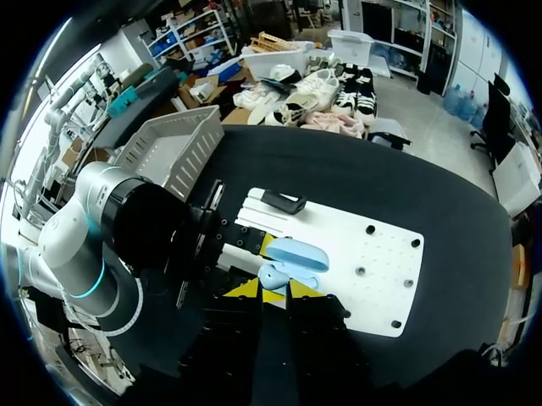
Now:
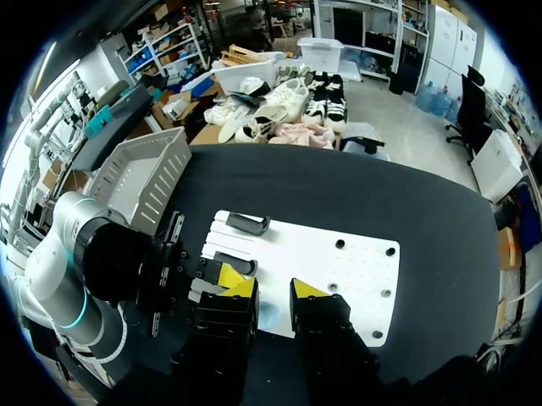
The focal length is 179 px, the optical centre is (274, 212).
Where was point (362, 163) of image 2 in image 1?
[392, 156]
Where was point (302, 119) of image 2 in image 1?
[333, 109]
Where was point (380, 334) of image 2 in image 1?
[399, 324]
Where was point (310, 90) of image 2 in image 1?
[340, 82]
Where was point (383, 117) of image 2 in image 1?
[410, 116]
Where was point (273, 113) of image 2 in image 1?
[304, 101]
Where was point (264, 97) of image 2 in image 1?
[295, 85]
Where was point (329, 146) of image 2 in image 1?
[360, 137]
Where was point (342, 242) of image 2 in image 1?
[372, 228]
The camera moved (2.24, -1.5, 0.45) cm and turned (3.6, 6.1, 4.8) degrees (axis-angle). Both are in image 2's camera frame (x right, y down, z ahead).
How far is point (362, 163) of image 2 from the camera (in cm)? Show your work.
Same point in image 1: (392, 156)
Lens distortion: too large to triangulate
Estimated depth: about 30.6 cm
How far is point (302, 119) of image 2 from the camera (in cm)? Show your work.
Same point in image 1: (333, 109)
Lens distortion: too large to triangulate
Estimated depth: about 70.8 cm
